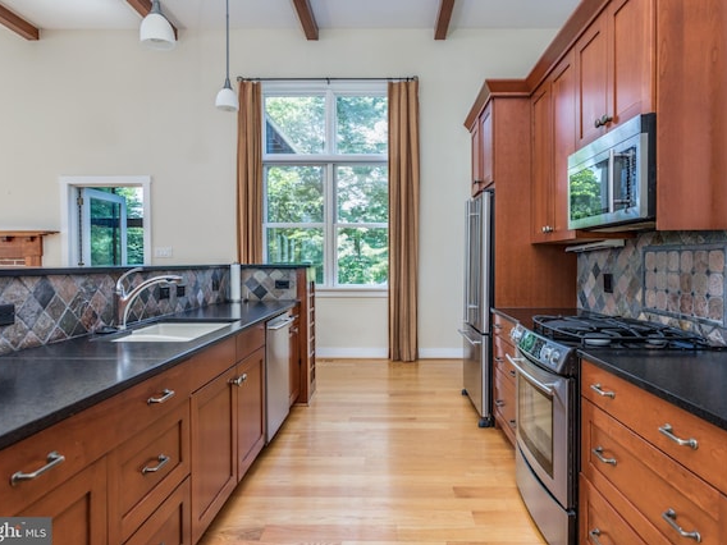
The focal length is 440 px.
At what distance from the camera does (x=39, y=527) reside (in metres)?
0.91

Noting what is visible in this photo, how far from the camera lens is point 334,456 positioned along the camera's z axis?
2.62m

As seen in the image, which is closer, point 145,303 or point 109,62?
point 145,303

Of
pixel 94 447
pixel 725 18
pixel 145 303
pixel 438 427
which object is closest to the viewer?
pixel 94 447

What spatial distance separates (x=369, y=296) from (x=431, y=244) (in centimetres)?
96

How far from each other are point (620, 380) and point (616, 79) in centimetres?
135

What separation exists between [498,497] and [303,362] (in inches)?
70.6

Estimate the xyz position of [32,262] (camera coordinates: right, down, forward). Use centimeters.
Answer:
(-394, -12, 528)

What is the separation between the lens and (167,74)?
17.2 feet

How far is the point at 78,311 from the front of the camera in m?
1.89

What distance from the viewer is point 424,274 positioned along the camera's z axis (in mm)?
5107

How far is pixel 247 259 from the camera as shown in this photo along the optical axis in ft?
16.7

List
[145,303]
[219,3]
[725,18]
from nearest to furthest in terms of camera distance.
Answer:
[725,18]
[145,303]
[219,3]

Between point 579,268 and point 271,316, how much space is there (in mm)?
2105

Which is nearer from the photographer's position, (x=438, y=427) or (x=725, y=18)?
(x=725, y=18)

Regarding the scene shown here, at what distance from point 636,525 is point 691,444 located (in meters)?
0.40

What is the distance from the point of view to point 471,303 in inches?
133

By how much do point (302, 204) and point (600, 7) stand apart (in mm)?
3787

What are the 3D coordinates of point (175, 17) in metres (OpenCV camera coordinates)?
(-2.10, -2.86, 4.93)

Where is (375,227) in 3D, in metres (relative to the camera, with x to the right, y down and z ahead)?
(0.15, -0.55, 5.25)

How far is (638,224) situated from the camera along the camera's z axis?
72.3 inches

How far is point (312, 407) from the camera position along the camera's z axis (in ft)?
11.3

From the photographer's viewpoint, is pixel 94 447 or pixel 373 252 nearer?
pixel 94 447
